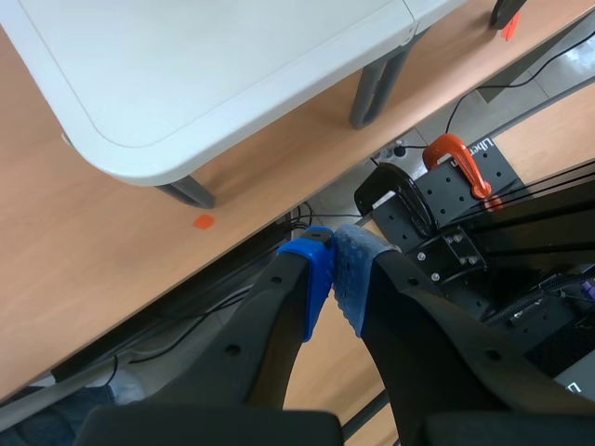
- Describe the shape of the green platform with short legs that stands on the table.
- The platform on short legs is white, not green, and it has a flat top with rounded corners.
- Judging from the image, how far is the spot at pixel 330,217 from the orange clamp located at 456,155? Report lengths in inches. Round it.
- Measured in 3D, the distance from the spot at pixel 330,217 to the orange clamp located at 456,155 is 28 inches.
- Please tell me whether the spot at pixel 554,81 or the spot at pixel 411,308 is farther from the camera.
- Between the spot at pixel 554,81 and the spot at pixel 411,308, the object deeper in the scene is the spot at pixel 554,81.
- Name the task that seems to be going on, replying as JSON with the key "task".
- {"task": "a gripper with blue fingertips is closed or nearly closed above the edge of a table, possibly holding something small"}
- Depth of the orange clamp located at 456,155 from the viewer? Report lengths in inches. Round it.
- Looking through the camera, the orange clamp located at 456,155 is about 18 inches away.
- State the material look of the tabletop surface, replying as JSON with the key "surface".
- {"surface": "light brown, wood-like tabletop"}
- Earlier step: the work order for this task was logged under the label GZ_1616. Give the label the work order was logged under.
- GZ_1616
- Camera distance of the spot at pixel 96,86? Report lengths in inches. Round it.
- The distance from the camera to the spot at pixel 96,86 is 11 inches.
